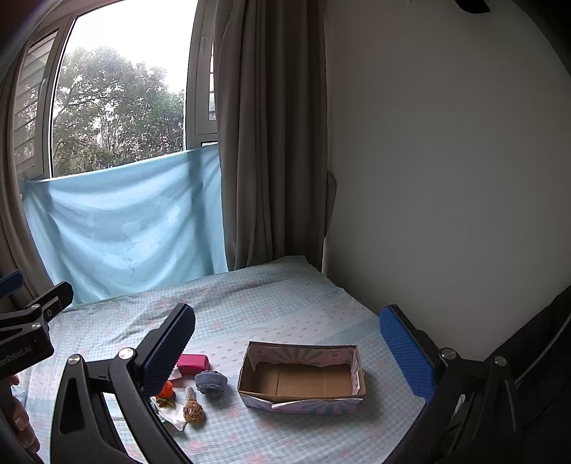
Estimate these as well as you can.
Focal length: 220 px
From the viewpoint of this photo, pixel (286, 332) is 73.2 centimetres away.
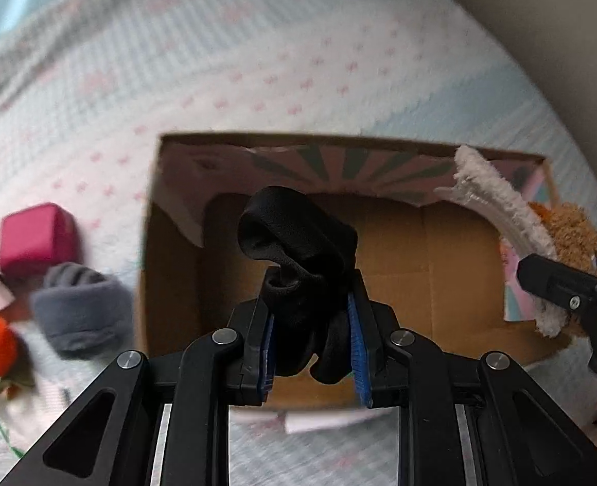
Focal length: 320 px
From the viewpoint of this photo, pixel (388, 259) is 29.8 centimetres away.
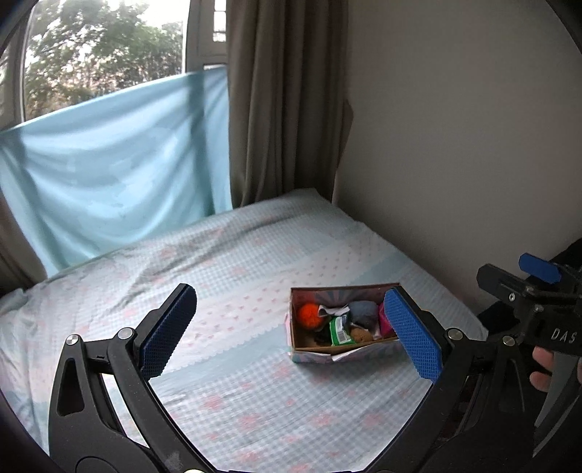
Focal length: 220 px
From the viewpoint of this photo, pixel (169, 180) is 92.8 centimetres away.
